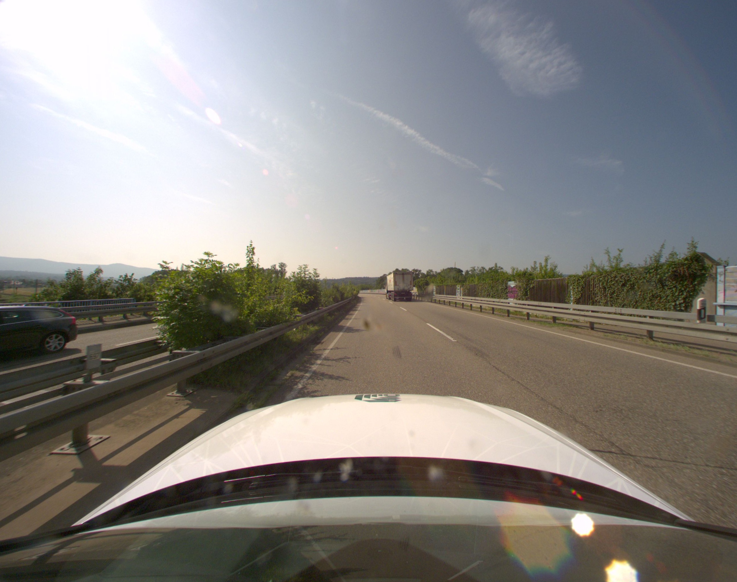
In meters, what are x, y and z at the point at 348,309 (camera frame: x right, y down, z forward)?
(-1.89, 1.50, 21.00)

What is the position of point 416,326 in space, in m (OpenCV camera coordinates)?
(1.75, 1.52, 11.36)

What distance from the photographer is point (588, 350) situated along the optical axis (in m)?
6.58

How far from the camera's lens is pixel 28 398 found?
2319 mm

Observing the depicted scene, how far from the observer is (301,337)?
819 cm

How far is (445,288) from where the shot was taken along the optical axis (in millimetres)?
38205

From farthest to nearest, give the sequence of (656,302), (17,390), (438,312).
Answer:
(438,312)
(656,302)
(17,390)

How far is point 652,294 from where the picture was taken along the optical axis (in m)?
10.1

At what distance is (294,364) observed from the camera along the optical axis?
5.95 meters

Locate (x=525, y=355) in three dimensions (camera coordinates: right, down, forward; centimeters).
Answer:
(339, 146, 616)

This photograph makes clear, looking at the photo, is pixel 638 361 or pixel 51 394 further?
pixel 638 361

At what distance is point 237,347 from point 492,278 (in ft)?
74.5

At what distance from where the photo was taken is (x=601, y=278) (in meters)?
12.5

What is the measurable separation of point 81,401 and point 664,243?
643 inches

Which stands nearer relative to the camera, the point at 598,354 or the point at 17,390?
the point at 17,390

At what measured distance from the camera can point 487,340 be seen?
317 inches

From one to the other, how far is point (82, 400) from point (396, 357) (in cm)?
511

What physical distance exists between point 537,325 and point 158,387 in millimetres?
11692

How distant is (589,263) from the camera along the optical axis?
13.7 metres

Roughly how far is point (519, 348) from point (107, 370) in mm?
8098

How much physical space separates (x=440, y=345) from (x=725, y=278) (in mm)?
8714

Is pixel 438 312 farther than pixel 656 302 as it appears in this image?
Yes

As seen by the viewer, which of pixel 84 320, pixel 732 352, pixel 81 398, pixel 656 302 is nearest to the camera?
pixel 81 398
